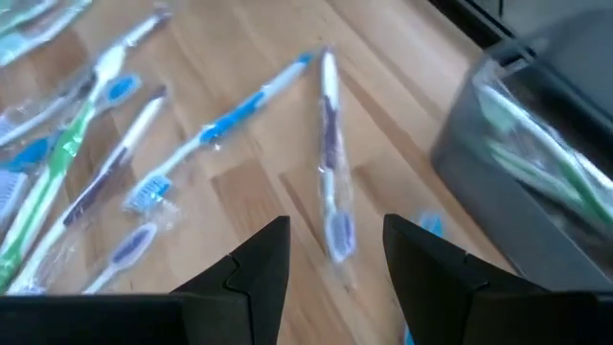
Prompt: Report the distance the purple-headed toothbrush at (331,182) lies ahead of the fingertips along the gripper's heading. Answer in inches. Tell me briefly.
Response: 4.1 inches ahead.

